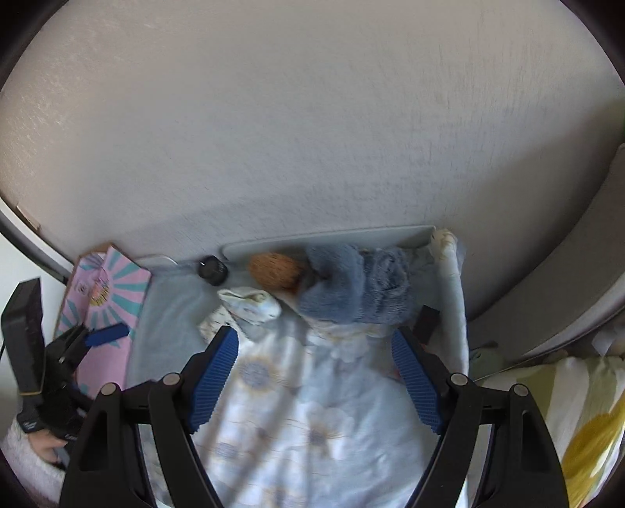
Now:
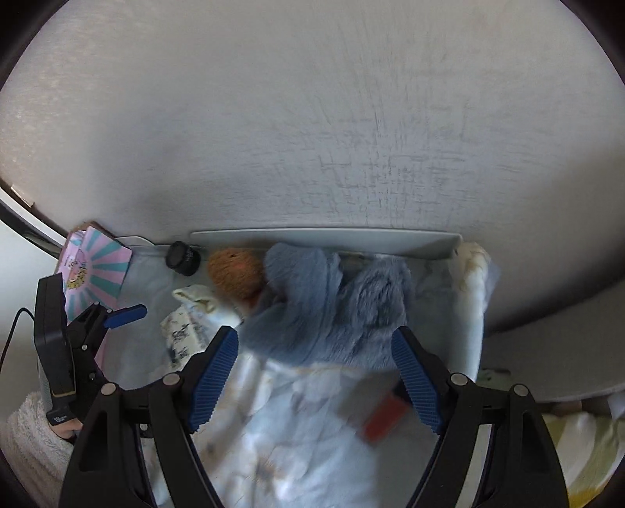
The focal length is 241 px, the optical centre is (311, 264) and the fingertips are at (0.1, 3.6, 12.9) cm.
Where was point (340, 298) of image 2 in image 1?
[365, 271]
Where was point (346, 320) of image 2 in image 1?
[371, 286]
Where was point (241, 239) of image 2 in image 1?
[271, 247]
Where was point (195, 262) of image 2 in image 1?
[225, 273]
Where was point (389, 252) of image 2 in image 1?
[387, 245]
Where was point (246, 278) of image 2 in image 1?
[289, 270]
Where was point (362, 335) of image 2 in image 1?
[382, 296]
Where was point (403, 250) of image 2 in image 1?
[396, 242]
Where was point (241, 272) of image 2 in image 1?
[284, 267]
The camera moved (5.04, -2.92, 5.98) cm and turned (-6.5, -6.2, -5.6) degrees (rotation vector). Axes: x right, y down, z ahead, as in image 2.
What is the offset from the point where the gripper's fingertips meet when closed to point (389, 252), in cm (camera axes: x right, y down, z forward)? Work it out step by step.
Match in image 1: (387, 245)
Lens distortion: small
Without the rotation = (387, 245) rotated by (6.5, 6.2, 5.6) degrees = (421, 225)
Shift in x = 421 - 389 = 32 px
Pixels from centre = 421 - 311 = 110 px
Depth = (focal length · move right - pixels from centre · move ahead) / shift = (241 · 5.04 - 110 · 5.98) / 32 = (1214.64 - 657.8) / 32 = 556.84 / 32 = 17.4 cm
Right of the camera ≈ 5.9 cm
Down from the camera ≈ -0.9 cm
From the fingertips = (right, down, depth) - fingertips = (5.9, -0.9, 17.4) - (0.1, 3.6, 12.9) = (5.8, -4.5, 4.5) cm
Would closing now pinch that exact spot? no
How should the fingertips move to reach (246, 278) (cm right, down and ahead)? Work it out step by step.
Match in image 1: (289, 270)
Lens distortion: small
Without the rotation = (289, 270) rotated by (6.5, 6.2, 5.6) degrees = (316, 242)
Shift in x = 316 - 246 = 70 px
Pixels from centre = 316 - 311 = 5 px
Depth = (focal length · move right - pixels from centre · move ahead) / shift = (241 · 5.04 - 5 · 5.98) / 70 = (1214.64 - 29.9) / 70 = 1184.74 / 70 = 16.9 cm
Right of the camera = (x - centre x) · depth / focal length = (246 - 311) · 16.9 / 241 = -4.6 cm
Down from the camera = (y - centre y) · depth / focal length = (278 - 264) · 16.9 / 241 = 1.0 cm
From the fingertips = (right, down, depth) - fingertips = (-4.6, 1.0, 16.9) - (0.1, 3.6, 12.9) = (-4.7, -2.6, 4.0) cm
Would closing now pinch that exact spot? no
